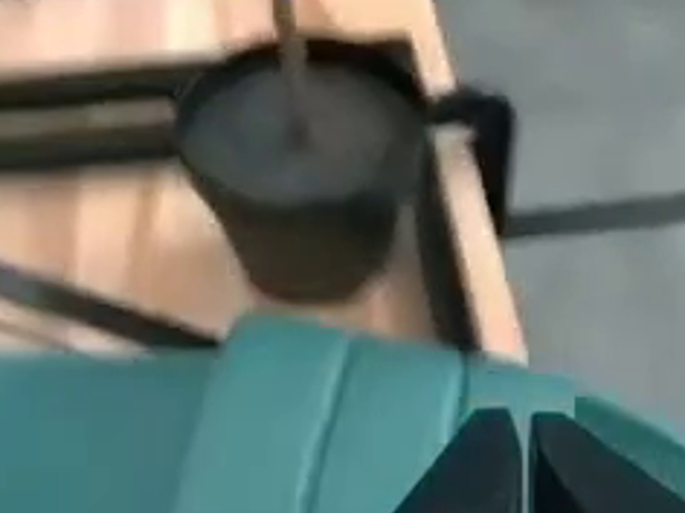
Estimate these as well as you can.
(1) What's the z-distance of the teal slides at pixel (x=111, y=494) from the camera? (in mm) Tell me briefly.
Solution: The teal slides at pixel (x=111, y=494) sits about 223 mm away.
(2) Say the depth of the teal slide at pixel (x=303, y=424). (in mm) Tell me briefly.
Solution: 184 mm from the camera.
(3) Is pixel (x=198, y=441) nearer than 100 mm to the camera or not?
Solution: No.
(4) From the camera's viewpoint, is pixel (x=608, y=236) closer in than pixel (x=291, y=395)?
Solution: No.
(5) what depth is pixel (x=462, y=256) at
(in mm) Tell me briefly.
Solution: Somewhere near 496 mm.
